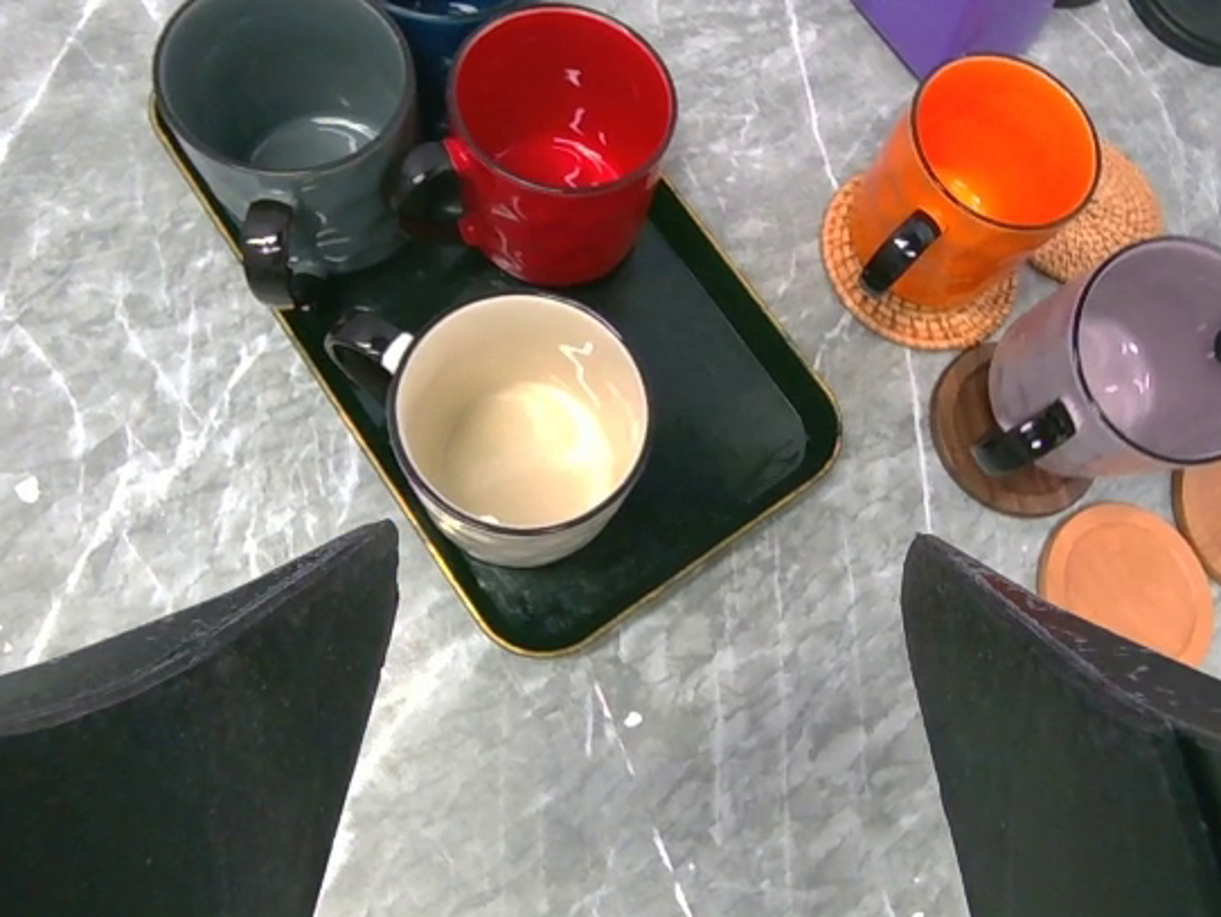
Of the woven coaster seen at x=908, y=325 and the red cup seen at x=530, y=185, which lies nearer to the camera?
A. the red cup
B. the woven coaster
A
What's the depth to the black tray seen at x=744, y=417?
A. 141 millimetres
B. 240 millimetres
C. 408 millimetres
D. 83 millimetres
C
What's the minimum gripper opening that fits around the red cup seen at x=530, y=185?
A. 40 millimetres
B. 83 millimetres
B
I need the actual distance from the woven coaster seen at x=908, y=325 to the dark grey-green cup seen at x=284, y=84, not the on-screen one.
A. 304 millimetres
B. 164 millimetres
A
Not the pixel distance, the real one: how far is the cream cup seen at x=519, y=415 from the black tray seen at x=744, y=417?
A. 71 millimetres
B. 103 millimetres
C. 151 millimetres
B
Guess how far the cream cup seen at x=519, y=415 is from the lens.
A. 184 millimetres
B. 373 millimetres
B
